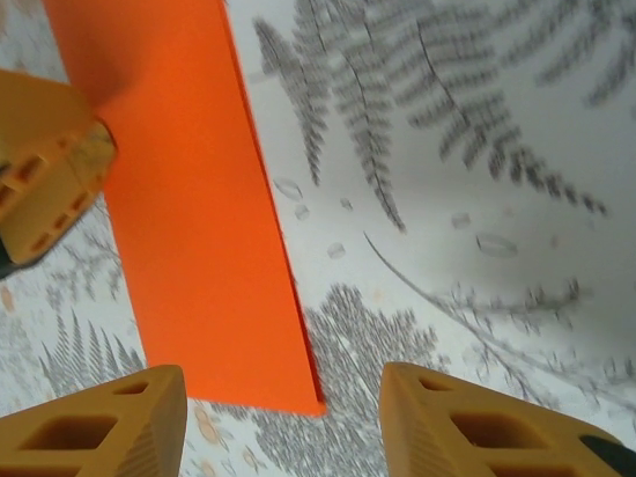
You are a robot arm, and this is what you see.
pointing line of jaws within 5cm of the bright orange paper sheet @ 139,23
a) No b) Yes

a)

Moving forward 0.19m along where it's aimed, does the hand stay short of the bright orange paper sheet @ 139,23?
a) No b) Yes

a)

